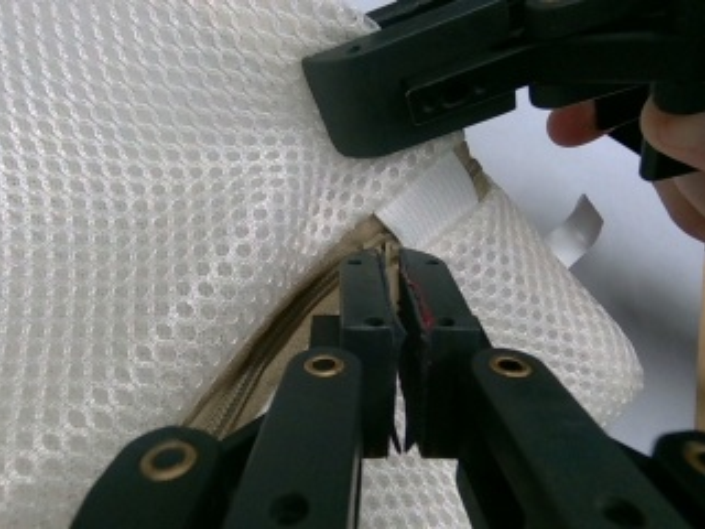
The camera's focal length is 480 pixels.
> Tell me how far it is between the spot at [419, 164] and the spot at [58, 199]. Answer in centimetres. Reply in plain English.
Roughly 11.3 centimetres.
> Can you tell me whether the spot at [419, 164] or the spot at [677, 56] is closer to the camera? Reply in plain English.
It looks like the spot at [677, 56] is nearer.
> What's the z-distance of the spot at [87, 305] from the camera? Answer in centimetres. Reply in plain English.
Its depth is about 13.5 centimetres.
